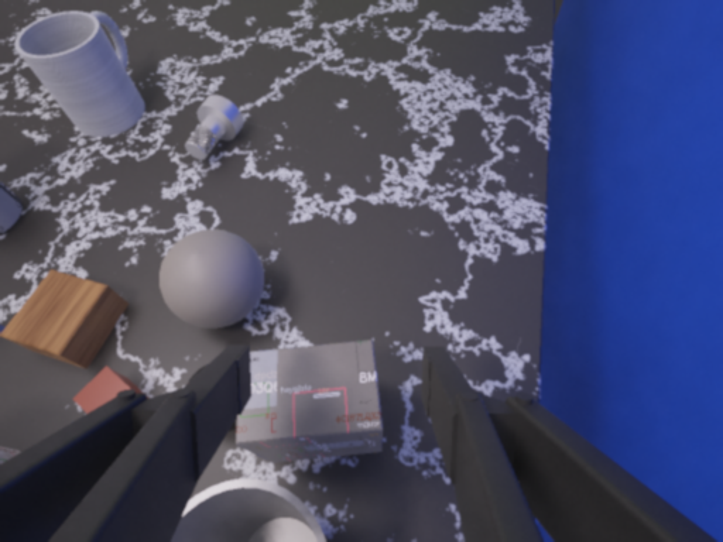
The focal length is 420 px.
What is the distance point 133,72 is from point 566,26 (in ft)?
2.923

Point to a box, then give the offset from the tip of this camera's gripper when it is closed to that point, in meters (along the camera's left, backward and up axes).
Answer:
(312,402), offset (0.013, -0.031, -0.022)

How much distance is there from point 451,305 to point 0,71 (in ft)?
1.830

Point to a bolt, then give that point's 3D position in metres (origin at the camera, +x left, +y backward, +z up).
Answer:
(213, 126), at (0.131, -0.372, 0.129)

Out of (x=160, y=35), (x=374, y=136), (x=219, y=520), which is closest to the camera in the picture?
(x=219, y=520)

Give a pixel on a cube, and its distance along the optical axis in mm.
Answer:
(103, 390), 257 mm

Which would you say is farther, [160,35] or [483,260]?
[160,35]

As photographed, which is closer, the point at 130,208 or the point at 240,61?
the point at 130,208

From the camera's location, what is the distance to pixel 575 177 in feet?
2.104

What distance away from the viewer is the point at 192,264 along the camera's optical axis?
0.252 metres

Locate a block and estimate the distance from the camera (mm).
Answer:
(67, 318), 276 mm

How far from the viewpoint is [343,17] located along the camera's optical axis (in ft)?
1.640

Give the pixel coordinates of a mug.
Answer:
[84,69]

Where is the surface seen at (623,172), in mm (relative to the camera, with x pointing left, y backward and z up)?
(-294, -470, 110)

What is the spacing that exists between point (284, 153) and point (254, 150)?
1.13 inches

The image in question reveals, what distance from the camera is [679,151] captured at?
1.188 ft

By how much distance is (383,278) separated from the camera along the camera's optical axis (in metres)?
0.318

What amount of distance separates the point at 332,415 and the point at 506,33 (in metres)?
0.470

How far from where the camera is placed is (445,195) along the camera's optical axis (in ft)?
1.170

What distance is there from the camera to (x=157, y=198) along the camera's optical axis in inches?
14.44

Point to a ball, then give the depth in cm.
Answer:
(212, 278), 25.3 cm

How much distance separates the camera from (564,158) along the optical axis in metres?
0.725

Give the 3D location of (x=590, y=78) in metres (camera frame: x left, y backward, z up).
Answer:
(-0.363, -0.662, 0.305)
